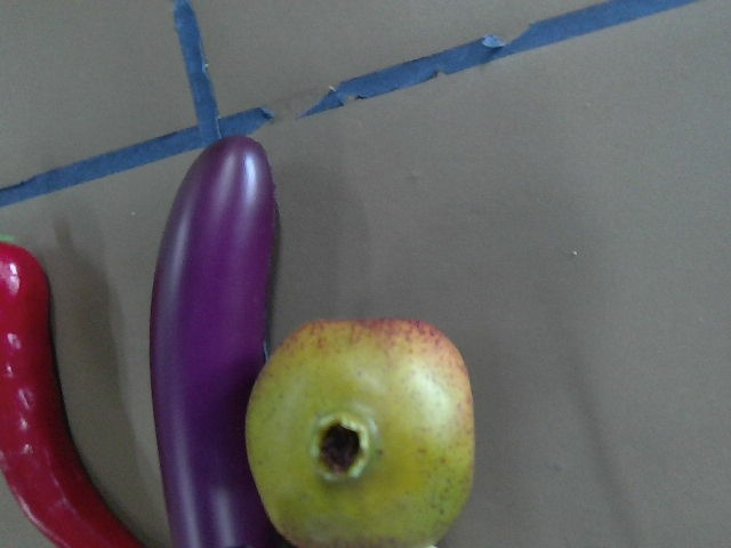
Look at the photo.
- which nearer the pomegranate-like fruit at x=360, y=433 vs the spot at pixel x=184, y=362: pomegranate-like fruit at x=360, y=433
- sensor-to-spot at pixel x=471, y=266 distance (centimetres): 21.4
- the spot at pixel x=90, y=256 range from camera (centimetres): 23.9
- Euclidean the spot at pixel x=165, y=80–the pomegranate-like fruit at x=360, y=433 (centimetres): 18.1
